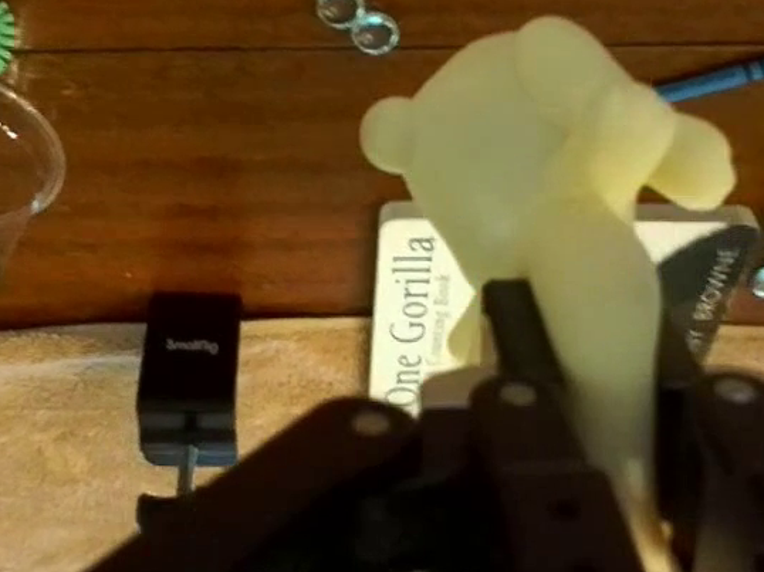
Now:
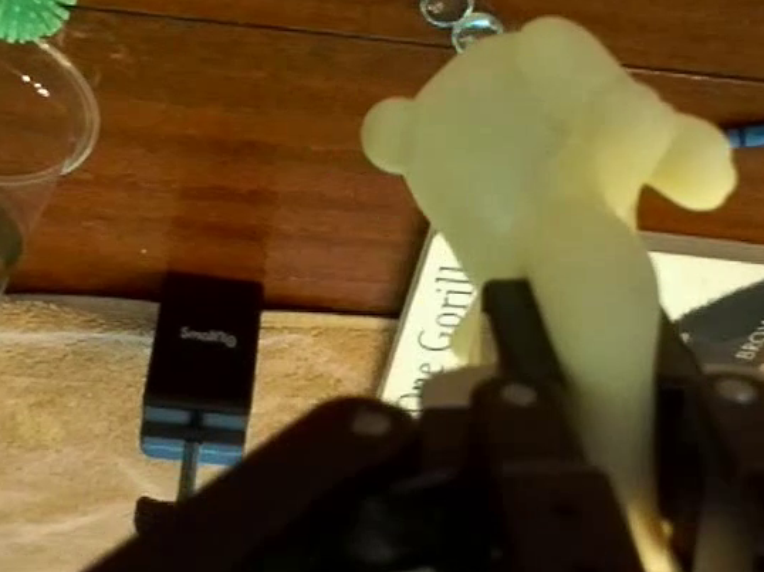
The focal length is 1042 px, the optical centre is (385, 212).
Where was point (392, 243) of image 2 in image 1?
[349, 241]
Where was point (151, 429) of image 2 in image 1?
[149, 435]
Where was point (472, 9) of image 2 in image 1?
[363, 9]
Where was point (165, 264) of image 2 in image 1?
[149, 286]
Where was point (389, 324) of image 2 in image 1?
[365, 322]
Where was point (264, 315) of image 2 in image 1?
[246, 324]
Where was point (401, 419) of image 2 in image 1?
on the gripper
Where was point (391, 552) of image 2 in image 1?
on the gripper
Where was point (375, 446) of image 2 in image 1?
on the gripper
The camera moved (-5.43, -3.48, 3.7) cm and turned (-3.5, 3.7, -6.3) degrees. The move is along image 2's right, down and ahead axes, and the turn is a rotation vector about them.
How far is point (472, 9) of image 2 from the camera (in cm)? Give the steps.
In image 1: (363, 9)
Lens distortion: small
With the camera's turn undone = (363, 9) rotated by (3.5, -3.7, 6.3) degrees = (321, -63)
Parallax in x = 321 - 472 = -151 px
Pixels from centre = 321 - 385 = -64 px
Depth = (focal length · move right - pixels from centre · move ahead) / parallax = (1042 · (-5.43) - (-64) · 3.7) / (-151) = (-5658.06 - (-236.8)) / (-151) = -5421.26 / (-151) = 35.9 cm
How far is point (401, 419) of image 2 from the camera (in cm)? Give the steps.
In image 1: it moves with the camera, so can't triangulate
Estimated depth ≈ 12.2 cm
